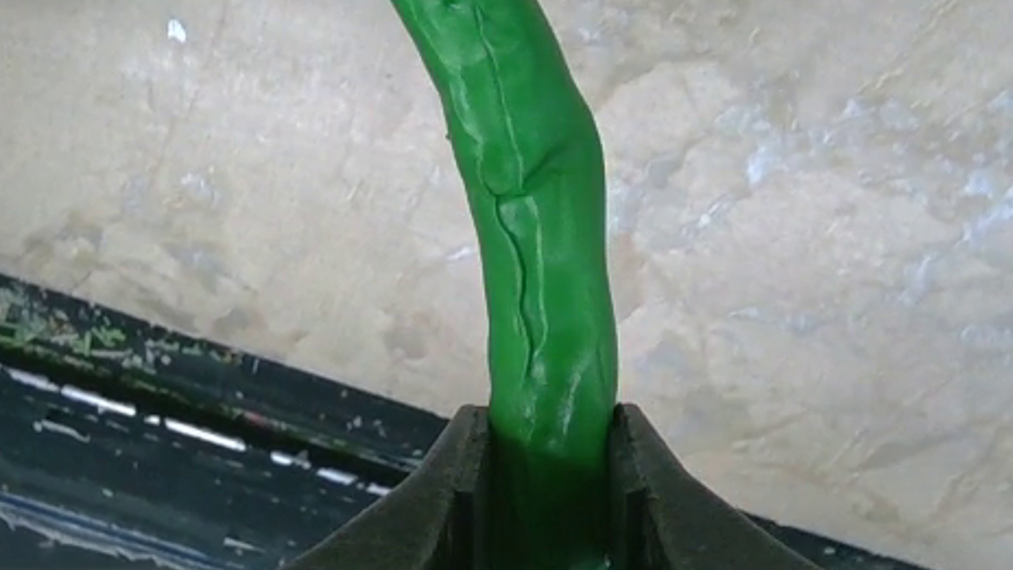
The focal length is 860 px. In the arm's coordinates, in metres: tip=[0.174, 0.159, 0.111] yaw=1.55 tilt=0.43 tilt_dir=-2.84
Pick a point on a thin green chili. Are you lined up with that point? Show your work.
Thin green chili: at (501, 123)
Where the gripper would land: (551, 421)
Offset right in the image ≈ -0.006 m
Offset up in the image ≈ 0.054 m
Image right, in the arm's axes = (cos(yaw), sin(yaw)) = (cos(1.55), sin(1.55)) = (0.021, 1.000)
Image up, in the arm's axes = (-sin(yaw), cos(yaw)) = (-1.000, 0.021)
Move = offset right × image right + offset up × image up = -0.006 × (0.021, 1.000) + 0.054 × (-1.000, 0.021) = (-0.054, -0.005) m
Target = tip + move = (0.174, 0.159) + (-0.054, -0.005) = (0.120, 0.154) m
Distance to move = √((-0.054)² + (-0.005)²) = 0.054 m
Lined up (within 0.02 m)? 0.054 ≥ 0.02, so no
